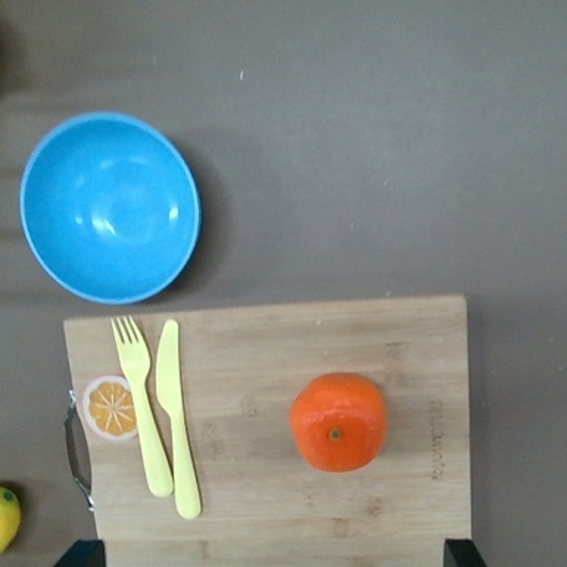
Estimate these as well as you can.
Hey, in this wrist-cam shot, is the orange at pixel (339, 414) down or up from the wooden cutting board at pixel (280, 514)?
Up.
If we want the gripper farther from the orange at pixel (339, 414), do we nudge it right or left?
Left.
